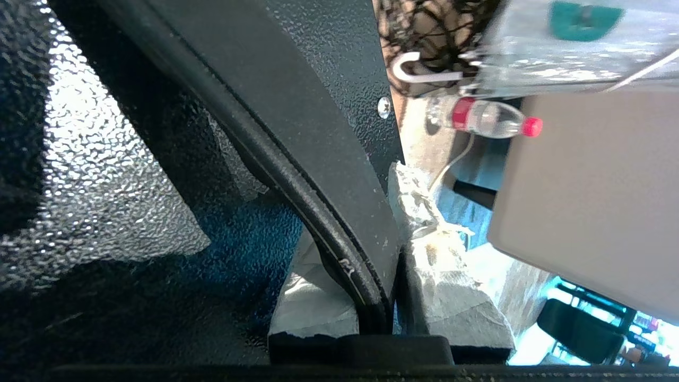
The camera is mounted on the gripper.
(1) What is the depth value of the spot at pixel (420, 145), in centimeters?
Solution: 76.1 centimeters
